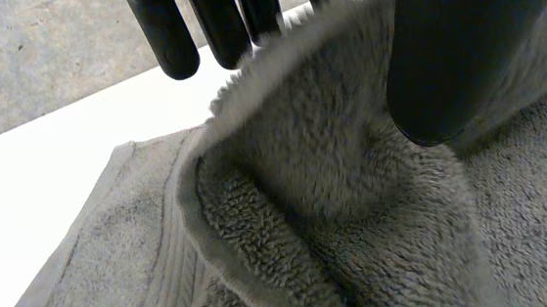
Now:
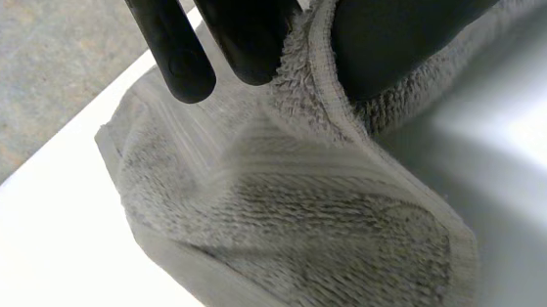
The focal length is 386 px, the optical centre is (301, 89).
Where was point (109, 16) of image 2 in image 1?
[10, 72]
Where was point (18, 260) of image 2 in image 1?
out of view
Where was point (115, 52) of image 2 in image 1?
[3, 110]
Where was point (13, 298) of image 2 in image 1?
out of view
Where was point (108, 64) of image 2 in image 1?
out of view
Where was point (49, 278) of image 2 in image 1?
out of view
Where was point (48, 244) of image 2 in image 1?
out of view
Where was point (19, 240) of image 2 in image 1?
out of view
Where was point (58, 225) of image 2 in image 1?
out of view
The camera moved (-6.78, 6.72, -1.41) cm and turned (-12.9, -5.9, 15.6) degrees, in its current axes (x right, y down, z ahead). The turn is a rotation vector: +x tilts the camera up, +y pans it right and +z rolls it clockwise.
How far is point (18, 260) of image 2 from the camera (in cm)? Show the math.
In image 1: out of view, so can't triangulate
Depth by eye ≈ 32.7 cm
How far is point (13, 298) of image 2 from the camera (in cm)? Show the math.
In image 1: out of view, so can't triangulate
Depth by eye ≈ 28.5 cm
